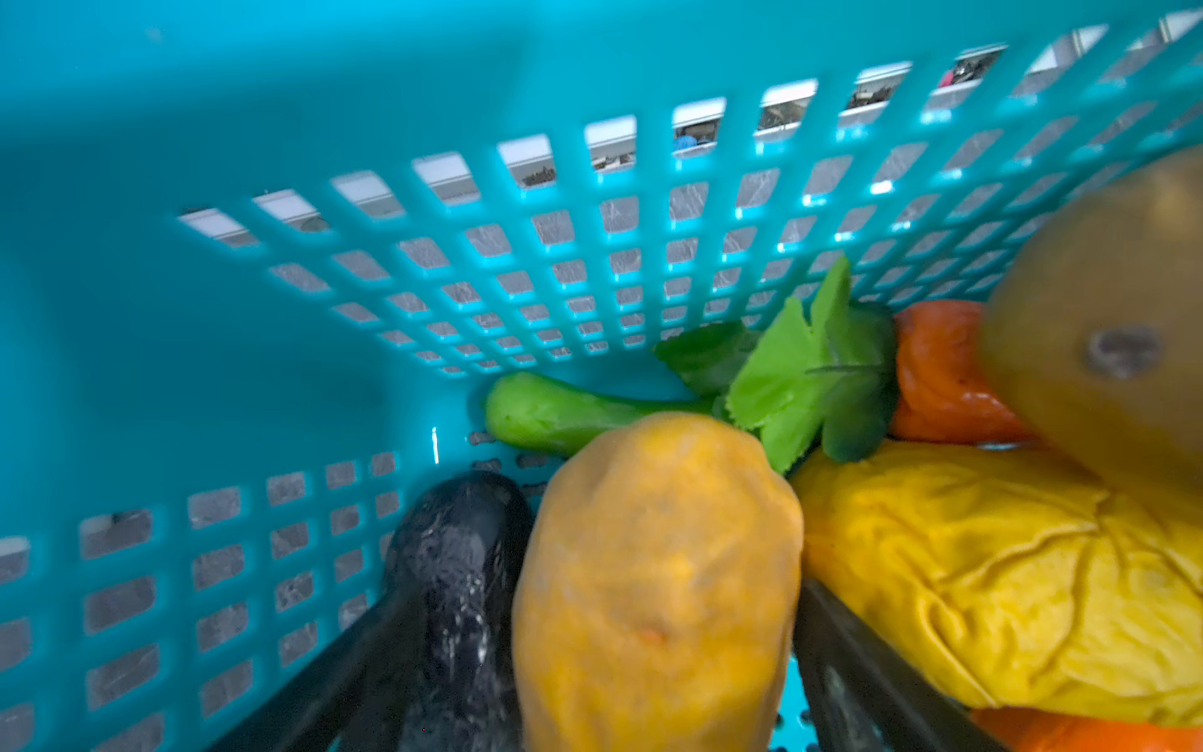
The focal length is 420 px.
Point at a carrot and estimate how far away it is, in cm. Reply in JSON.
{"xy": [950, 408], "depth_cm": 9.4}
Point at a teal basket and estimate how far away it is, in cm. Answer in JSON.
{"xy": [332, 210], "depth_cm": 5.5}
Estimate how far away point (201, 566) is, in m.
0.080
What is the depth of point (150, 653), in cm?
7.2
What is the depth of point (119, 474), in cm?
6.6
